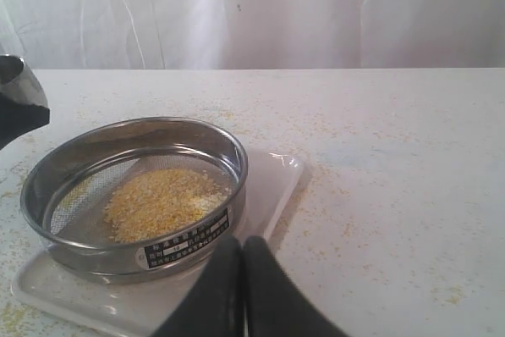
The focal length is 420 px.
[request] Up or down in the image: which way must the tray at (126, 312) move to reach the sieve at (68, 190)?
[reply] Up
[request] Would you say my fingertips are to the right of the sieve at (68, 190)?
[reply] Yes
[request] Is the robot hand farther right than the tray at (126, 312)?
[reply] Yes
